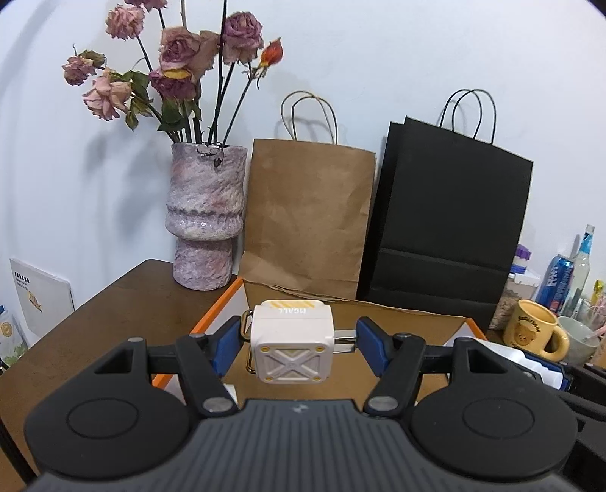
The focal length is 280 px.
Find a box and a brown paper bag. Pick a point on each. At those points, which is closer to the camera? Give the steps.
Box: at (352, 380), depth: about 31.2 cm
Brown paper bag: at (310, 192), depth: about 44.4 cm
Compare the depths: 31.2 < 44.4
Answer: box
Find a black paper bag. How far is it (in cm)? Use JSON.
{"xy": [442, 245], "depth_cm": 40.1}
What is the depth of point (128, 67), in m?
0.439
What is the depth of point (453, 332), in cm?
35.6
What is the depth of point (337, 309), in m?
0.369
